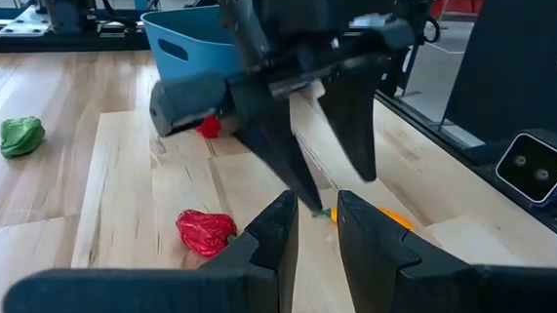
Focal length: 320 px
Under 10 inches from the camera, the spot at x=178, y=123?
yes
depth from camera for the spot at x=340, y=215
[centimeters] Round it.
Approximately 9 centimeters.
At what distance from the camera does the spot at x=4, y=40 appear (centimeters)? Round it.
About 43 centimeters.
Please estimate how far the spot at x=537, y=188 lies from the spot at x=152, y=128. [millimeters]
The distance is about 326 millimeters.
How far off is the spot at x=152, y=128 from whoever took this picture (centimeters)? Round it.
It's about 30 centimeters away.
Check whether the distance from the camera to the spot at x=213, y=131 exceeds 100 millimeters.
yes
